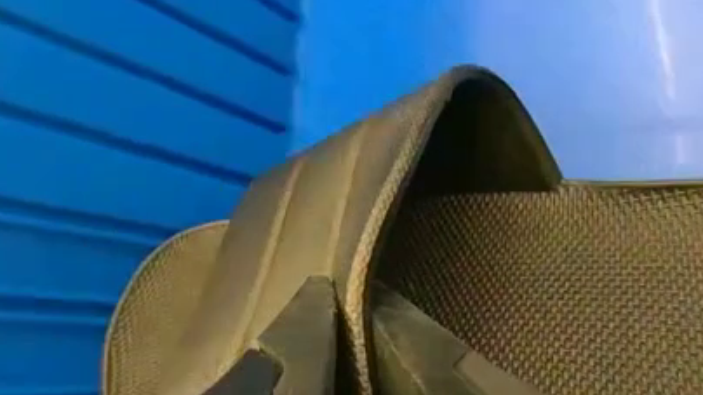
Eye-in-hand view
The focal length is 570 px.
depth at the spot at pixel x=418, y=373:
68 mm
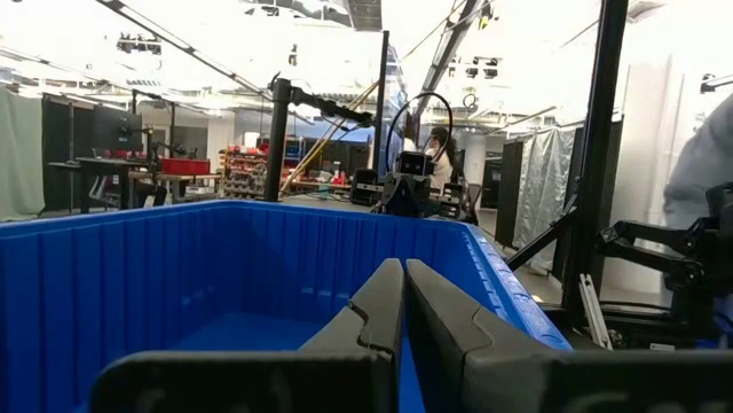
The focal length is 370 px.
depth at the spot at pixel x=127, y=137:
3863 mm
